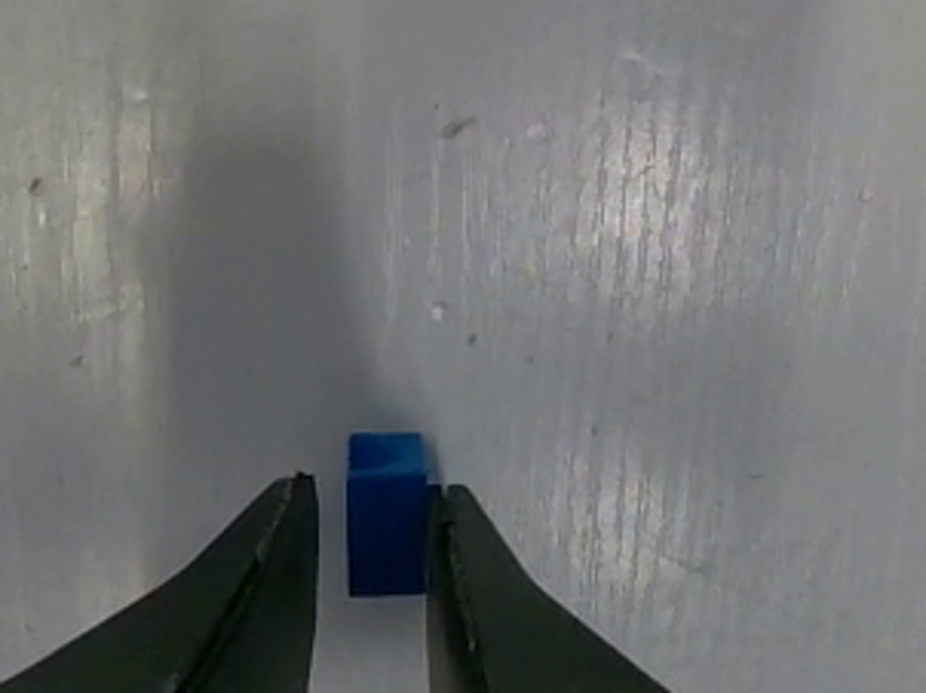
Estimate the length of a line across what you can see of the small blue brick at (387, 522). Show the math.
Real span ≈ 2.0 cm
Endpoints: (387, 433), (387, 596)
Apparent span = 596 - 433 = 163 px
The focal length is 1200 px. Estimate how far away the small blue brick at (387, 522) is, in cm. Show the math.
Depth = focal length · real span / apparent span = 1200 · 2.0 / 163 = 14.7 cm
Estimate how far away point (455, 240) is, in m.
0.148
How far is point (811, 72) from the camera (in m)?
0.146
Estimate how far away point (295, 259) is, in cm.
14.8
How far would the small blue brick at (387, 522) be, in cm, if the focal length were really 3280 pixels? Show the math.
Depth = focal length · real span / apparent span = 3280 · 2.0 / 163 = 40.2 cm
